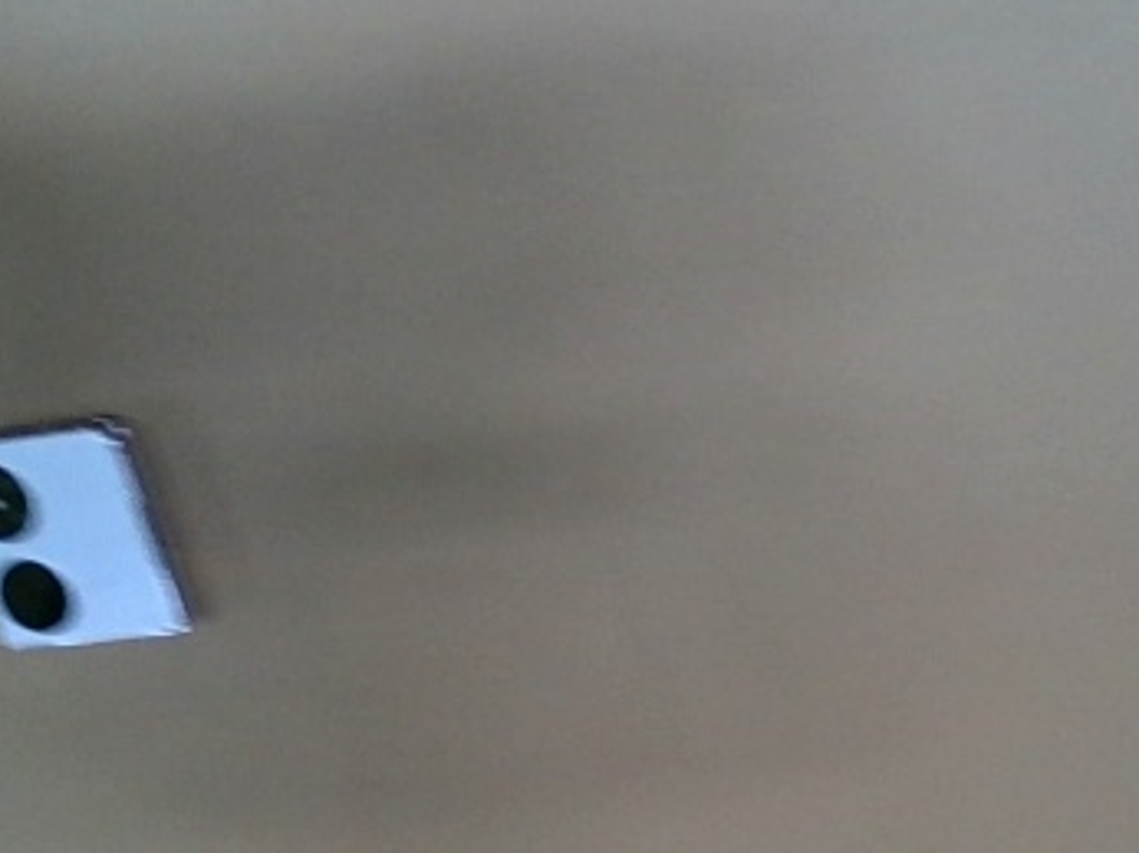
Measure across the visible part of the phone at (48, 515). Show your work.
Physical size ~ 8.7 cm
Endpoints: (19, 430), (93, 644)
Size in the image = sqrt((93 - 19)**2 + (644 - 430)**2) = 226 px
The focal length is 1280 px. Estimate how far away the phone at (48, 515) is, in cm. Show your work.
Distance from the camera = focal length * physical size / size in the image = 1280 * 8.7 / 226 = 49.3 cm
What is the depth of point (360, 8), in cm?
39.3
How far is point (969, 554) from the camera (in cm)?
45.5
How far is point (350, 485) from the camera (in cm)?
46.6
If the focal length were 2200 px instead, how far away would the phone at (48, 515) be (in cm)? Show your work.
Distance from the camera = focal length * physical size / size in the image = 2200 * 8.7 / 226 = 84.7 cm
